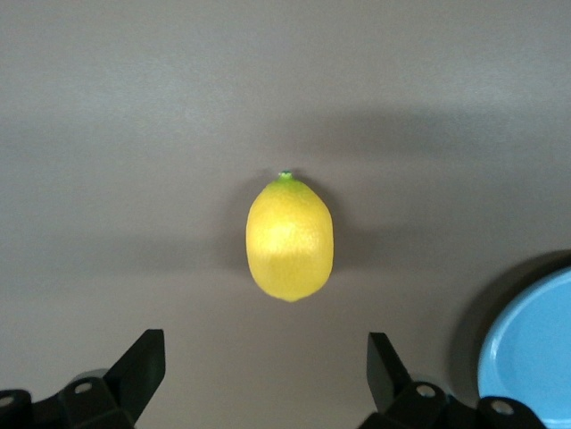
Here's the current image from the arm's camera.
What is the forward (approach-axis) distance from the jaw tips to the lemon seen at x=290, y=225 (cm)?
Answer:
6.0 cm
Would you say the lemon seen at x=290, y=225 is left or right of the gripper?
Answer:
right
